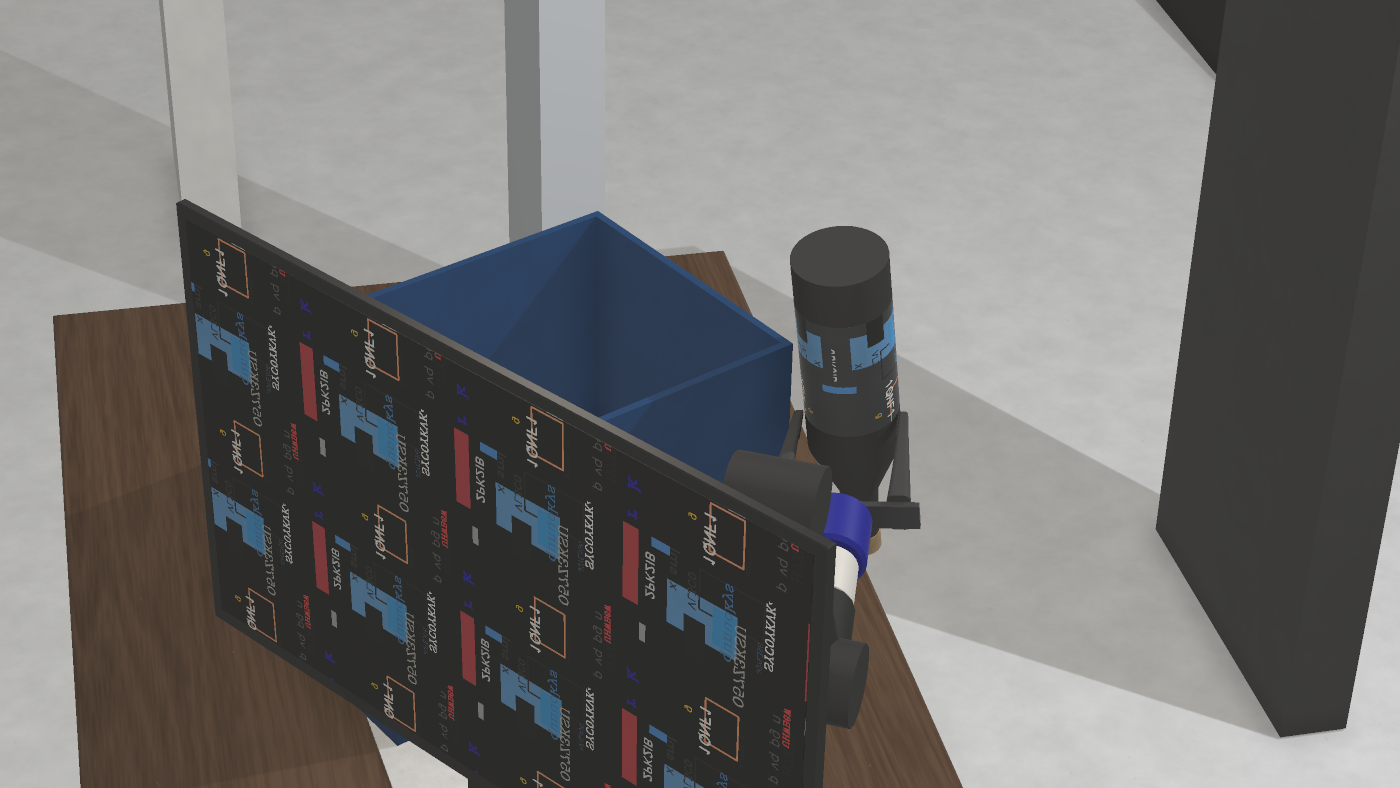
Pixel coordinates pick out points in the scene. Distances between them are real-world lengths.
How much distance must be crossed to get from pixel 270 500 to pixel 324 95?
9.942 feet

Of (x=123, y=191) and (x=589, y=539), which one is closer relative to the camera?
(x=589, y=539)

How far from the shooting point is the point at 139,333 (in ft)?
8.636

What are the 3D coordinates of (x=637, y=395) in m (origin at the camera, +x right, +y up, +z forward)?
(-0.054, -0.001, 2.431)

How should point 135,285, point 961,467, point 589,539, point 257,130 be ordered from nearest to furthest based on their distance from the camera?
point 589,539, point 961,467, point 135,285, point 257,130

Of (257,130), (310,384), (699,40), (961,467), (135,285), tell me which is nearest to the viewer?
(310,384)

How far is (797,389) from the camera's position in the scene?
13.615 feet

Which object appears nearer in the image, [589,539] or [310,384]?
[589,539]

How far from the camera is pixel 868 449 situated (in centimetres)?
222.9

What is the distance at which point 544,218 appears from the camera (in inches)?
151.24

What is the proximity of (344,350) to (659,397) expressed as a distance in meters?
0.404

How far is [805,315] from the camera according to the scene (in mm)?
2157

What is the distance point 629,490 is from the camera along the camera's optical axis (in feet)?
5.458

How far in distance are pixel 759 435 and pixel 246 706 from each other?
45.5 centimetres

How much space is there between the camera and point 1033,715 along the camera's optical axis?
3.540 metres

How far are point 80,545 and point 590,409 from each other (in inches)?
17.93

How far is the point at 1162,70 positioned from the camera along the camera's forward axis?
5.034 m

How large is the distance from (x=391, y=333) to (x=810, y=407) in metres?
0.539

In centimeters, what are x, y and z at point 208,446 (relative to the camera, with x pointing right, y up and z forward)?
(-34.3, -3.7, 197.0)

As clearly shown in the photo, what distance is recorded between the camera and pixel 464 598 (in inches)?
72.03

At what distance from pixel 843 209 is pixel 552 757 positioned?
9.291 ft

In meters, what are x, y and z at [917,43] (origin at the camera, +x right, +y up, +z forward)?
(0.393, 0.634, 5.106)

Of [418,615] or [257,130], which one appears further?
[257,130]
